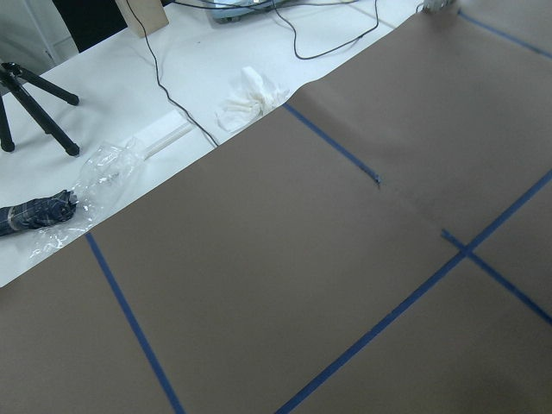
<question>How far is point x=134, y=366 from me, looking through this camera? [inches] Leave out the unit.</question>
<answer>19.9</answer>
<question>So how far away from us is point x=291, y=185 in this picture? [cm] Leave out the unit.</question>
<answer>62.6</answer>
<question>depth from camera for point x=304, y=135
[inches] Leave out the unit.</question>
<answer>26.7</answer>
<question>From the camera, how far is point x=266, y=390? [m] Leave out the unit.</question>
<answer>0.467</answer>
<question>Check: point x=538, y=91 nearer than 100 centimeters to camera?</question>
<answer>yes</answer>
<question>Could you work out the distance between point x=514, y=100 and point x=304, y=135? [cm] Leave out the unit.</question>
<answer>34.7</answer>
